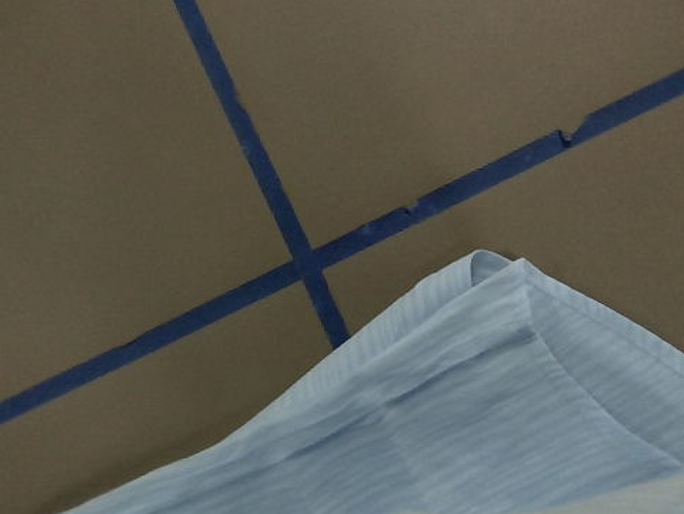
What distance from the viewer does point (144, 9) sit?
32.0 centimetres

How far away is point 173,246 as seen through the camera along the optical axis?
1.021ft

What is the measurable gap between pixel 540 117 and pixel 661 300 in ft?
0.299

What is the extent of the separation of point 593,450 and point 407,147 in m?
0.149

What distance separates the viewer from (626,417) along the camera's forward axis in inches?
10.49

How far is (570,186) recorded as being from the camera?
0.899 feet

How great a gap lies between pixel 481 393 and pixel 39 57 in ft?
0.872

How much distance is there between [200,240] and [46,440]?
0.393ft

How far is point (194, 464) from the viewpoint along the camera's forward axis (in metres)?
0.298

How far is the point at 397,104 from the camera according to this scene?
292 mm

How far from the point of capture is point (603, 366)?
0.268 m

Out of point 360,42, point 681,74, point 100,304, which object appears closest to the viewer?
point 681,74

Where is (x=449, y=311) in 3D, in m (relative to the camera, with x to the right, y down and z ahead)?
(0.046, 0.023, 0.281)

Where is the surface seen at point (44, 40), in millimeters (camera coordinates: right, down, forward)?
(-146, -107, 331)

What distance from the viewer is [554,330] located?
27.2 cm

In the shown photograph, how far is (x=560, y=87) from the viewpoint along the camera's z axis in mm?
276

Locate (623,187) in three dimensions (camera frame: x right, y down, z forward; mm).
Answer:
(118, -29, 270)

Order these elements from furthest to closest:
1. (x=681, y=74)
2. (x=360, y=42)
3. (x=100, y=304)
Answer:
(x=100, y=304), (x=360, y=42), (x=681, y=74)

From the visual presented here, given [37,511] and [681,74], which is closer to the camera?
[681,74]

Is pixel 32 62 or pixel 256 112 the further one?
pixel 32 62

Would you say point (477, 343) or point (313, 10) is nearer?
point (477, 343)

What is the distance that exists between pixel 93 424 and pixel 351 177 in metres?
0.166

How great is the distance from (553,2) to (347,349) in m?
0.175
